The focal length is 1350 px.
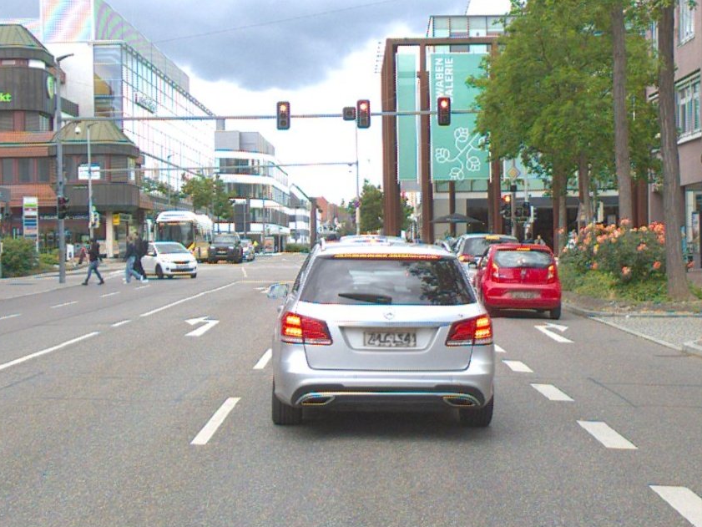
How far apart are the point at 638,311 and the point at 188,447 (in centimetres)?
1880

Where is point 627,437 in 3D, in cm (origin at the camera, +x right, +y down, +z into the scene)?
(216, 130, 1052)

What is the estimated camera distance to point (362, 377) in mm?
10095

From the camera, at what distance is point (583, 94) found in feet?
137

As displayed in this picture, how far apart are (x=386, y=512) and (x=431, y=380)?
264 centimetres

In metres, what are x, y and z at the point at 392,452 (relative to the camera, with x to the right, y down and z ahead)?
(0.30, 1.28, 9.66)

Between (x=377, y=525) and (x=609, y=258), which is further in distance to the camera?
(x=609, y=258)

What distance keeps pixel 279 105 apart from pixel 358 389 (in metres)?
41.9

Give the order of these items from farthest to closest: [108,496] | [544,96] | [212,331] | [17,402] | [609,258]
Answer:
[544,96], [609,258], [212,331], [17,402], [108,496]

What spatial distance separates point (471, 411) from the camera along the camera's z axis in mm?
10773

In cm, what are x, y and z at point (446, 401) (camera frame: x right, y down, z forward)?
(71, 98, 1009)

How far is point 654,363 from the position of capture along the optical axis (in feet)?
56.5

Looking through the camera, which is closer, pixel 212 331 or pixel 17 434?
pixel 17 434

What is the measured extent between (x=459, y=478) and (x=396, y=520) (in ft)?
4.67

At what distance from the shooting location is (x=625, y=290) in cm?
3105

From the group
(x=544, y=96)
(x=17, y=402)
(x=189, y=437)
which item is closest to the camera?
(x=189, y=437)

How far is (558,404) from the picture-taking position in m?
12.5

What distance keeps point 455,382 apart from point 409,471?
4.46 feet

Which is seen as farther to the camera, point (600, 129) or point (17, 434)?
point (600, 129)

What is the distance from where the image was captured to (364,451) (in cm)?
970

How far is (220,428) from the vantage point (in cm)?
1090

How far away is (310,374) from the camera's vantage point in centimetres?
1011

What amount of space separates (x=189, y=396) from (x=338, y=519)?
6.07 m
